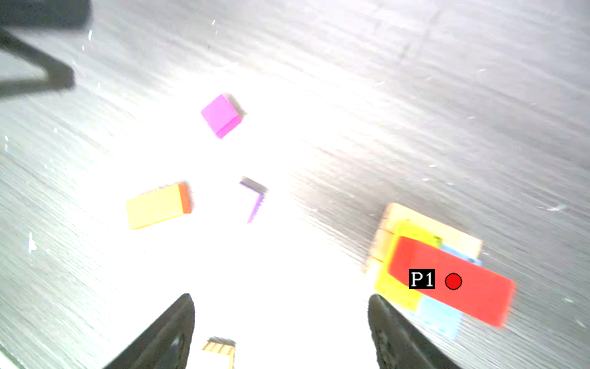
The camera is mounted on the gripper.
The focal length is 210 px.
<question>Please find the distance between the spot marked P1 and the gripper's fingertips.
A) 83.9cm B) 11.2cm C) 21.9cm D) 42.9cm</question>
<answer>B</answer>
